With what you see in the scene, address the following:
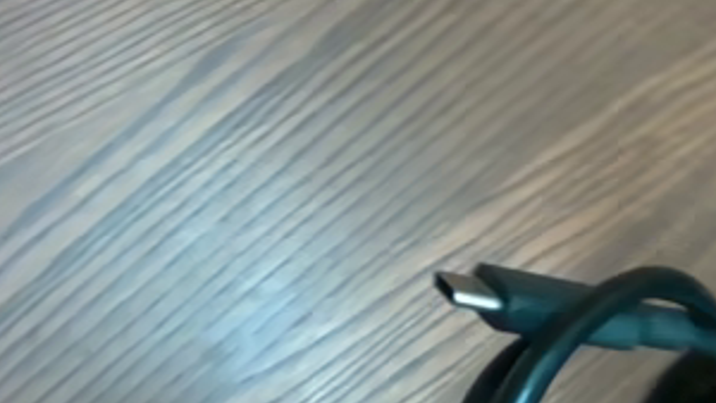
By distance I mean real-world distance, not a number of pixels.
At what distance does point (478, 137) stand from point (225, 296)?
137mm

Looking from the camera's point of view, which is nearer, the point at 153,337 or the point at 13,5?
the point at 153,337

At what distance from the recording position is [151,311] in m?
0.316

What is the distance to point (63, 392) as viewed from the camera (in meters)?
0.302

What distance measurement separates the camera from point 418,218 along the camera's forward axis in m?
0.349

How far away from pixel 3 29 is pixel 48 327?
120 mm

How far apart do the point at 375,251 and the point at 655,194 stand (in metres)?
0.148

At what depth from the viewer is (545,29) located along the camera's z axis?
0.388m

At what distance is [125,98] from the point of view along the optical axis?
0.337 metres

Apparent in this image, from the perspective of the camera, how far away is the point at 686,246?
373 mm

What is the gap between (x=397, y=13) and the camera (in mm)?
374

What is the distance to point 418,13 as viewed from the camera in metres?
0.376

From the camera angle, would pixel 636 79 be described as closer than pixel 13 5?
No

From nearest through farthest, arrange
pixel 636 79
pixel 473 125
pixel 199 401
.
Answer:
pixel 199 401 → pixel 473 125 → pixel 636 79

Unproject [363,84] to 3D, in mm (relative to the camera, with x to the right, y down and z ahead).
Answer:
(4, -52, 361)

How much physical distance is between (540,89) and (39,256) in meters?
0.233

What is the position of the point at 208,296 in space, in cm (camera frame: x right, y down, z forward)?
(-5.9, 3.9, 32.2)

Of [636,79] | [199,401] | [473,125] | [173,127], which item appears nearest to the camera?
[199,401]

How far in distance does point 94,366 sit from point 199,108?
0.113 m

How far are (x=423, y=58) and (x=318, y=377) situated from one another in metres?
0.155

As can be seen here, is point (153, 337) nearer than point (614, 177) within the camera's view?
Yes

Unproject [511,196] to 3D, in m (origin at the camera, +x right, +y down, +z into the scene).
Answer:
(0.072, -0.002, 0.361)

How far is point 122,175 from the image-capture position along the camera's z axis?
1.078ft
